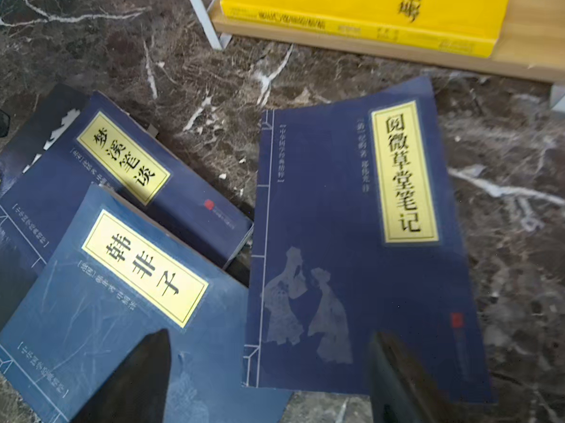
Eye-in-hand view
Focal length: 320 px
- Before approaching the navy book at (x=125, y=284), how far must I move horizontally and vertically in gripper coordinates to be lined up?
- left by 9.4 cm; down by 8.0 cm
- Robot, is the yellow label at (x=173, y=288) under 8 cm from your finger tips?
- no
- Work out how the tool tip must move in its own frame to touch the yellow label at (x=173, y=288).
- left by 6.0 cm; down by 7.8 cm; forward by 9.7 cm
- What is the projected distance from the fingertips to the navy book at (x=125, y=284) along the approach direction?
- approximately 10.3 cm
